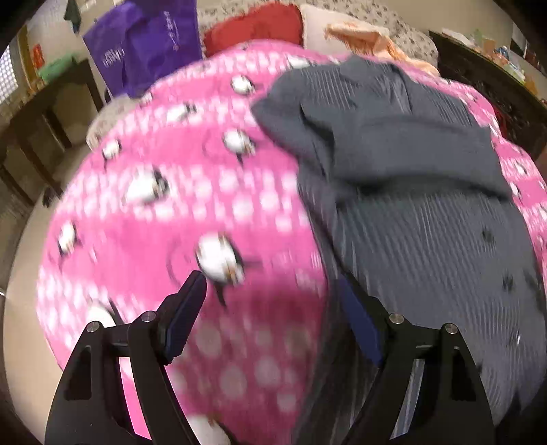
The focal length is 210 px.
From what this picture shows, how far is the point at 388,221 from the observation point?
0.160 meters

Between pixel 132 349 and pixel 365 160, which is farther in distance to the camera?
pixel 365 160

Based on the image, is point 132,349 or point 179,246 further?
point 179,246

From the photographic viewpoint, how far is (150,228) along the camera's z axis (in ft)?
0.533

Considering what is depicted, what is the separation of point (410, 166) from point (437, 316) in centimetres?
12.8

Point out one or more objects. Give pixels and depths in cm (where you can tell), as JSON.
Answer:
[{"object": "dark cabinet", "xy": [485, 81]}, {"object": "grey pinstriped jacket", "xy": [410, 212], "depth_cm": 16.3}, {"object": "pink penguin blanket", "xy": [170, 205], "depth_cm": 17.7}, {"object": "purple bag", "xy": [150, 45]}]

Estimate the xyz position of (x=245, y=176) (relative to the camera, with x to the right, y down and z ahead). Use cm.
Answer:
(-2.5, -4.6, 19.9)

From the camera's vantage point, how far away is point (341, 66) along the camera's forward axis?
26.4cm

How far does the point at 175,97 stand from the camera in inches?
10.99

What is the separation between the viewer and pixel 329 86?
0.252 meters

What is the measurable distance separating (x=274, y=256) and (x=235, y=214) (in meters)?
0.050

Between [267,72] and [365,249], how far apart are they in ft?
1.007

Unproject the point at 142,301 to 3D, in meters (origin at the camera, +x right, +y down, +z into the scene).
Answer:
(-0.097, 0.058, 0.129)

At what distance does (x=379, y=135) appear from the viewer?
203mm

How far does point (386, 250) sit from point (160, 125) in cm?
30.3

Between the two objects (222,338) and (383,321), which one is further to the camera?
(222,338)

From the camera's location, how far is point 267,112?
0.708ft

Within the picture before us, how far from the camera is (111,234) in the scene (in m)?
0.153
